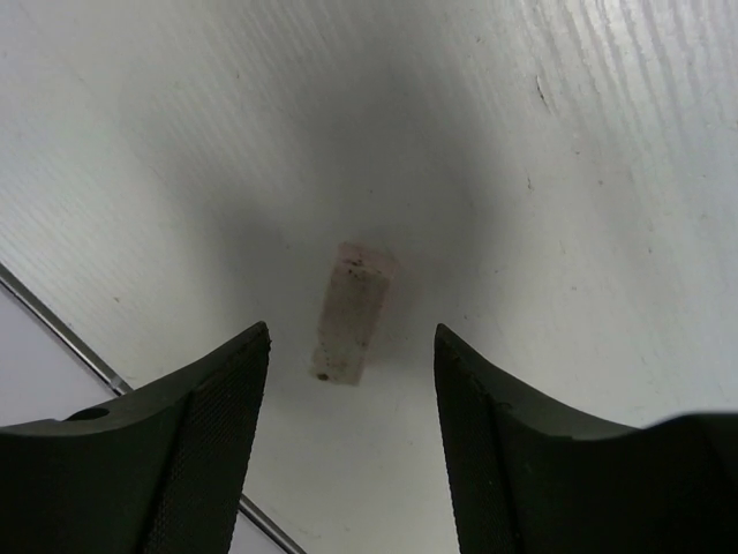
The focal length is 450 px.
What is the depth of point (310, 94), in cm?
12.5
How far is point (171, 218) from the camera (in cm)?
15.6
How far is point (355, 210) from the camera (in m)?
0.142
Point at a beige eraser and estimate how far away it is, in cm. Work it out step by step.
Position in the image: (362, 274)
Edge pixels: (323, 308), (376, 323)
Size in the image = √((376 - 323)² + (323 - 308)²) = 55 px
True size ≈ 1.8 cm
Distance = focal length · true size / size in the image = 450 · 1.8 / 55 = 14.7 cm
